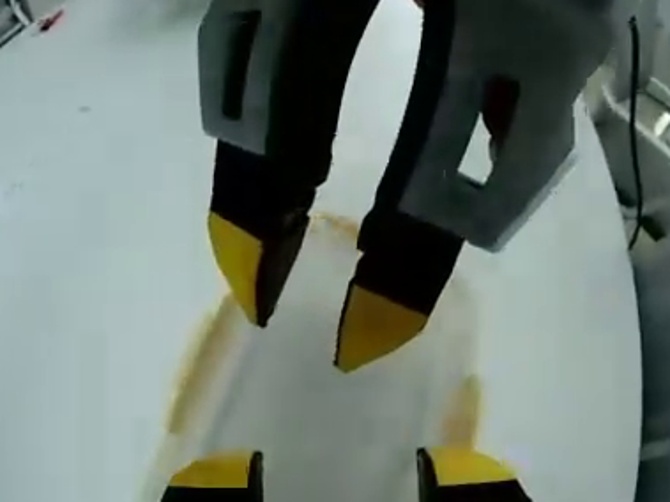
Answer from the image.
- lens-to-spot at (105, 373) distance (cm): 20.1
- 3D dist the spot at (637, 327) to the spot at (50, 186) (cm): 55.5
- the spot at (601, 418) distance from viewpoint (cm): 20.3
- line length the spot at (370, 380) to the spot at (105, 373) (cm): 17.1
- the spot at (370, 380) or the spot at (50, 186) nearer camera: spot at (370, 380)
- range to the spot at (380, 15) (cm): 50.2
